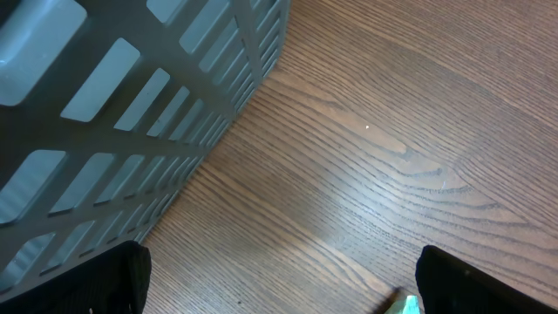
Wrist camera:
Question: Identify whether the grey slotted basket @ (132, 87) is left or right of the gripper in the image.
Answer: left

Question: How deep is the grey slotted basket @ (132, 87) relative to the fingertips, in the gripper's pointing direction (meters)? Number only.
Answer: 0.030

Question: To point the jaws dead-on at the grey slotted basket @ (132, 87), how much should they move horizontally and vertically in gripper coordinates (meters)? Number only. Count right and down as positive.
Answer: (-0.052, -0.050)

